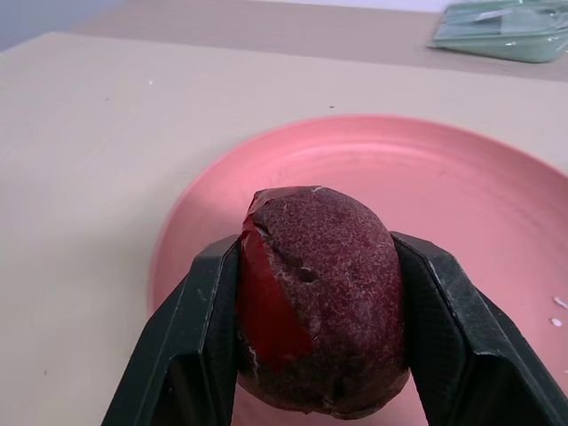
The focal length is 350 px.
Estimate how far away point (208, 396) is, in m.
0.06
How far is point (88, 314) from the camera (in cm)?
13.8
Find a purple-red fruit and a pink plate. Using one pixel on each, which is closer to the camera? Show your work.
Purple-red fruit: pixel (320, 314), depth ≈ 7.0 cm
Pink plate: pixel (445, 185), depth ≈ 18.7 cm
Comparison: 7.0 < 18.7
Closer to the camera: purple-red fruit
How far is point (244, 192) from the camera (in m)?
0.18
